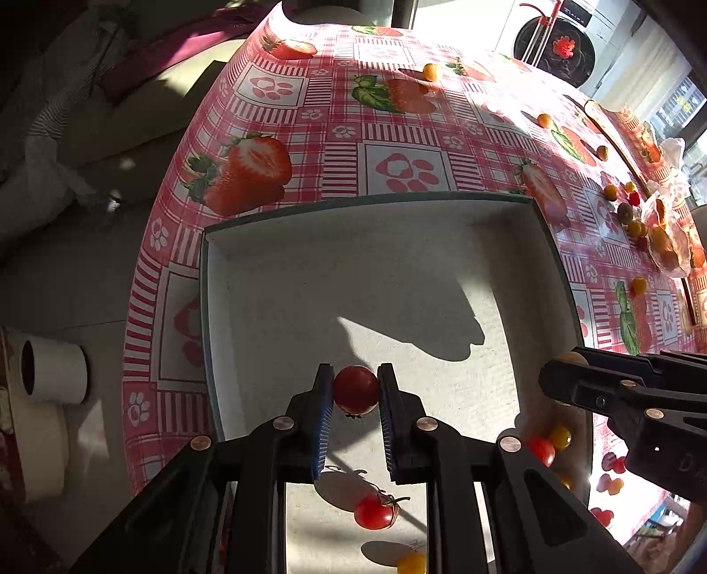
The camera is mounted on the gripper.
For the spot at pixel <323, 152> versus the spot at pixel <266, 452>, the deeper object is the spot at pixel <323, 152>.
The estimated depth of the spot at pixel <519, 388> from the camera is 15.0 cm.
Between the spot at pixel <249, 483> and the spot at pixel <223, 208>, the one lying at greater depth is the spot at pixel <223, 208>.
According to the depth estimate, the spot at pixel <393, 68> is 24.3 cm from the camera.
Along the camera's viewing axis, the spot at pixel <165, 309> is 13.0 cm out.
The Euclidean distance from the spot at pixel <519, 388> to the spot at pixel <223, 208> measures 23.5 cm.
